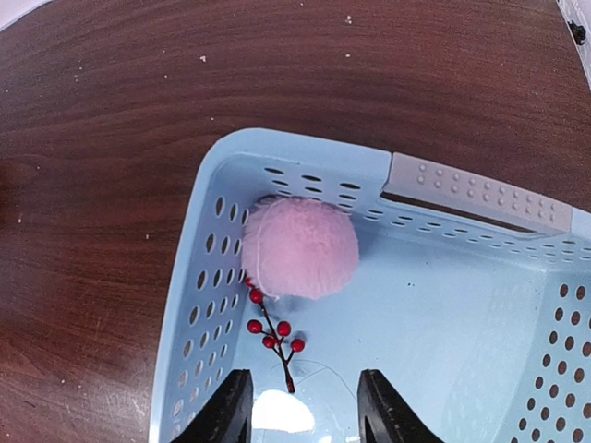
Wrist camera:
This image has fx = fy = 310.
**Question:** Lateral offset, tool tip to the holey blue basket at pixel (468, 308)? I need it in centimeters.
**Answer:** 10.0cm to the right

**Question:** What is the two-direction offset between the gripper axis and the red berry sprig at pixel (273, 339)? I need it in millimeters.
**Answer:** 17mm to the left, 41mm down

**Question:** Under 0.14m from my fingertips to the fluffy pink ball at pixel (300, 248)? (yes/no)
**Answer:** Yes

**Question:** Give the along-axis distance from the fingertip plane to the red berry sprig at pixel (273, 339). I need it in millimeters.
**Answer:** 63mm

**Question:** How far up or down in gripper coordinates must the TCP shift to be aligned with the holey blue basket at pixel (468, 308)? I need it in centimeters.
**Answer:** 2.9cm down

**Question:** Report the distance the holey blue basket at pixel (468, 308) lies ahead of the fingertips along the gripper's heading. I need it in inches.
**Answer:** 2.7in

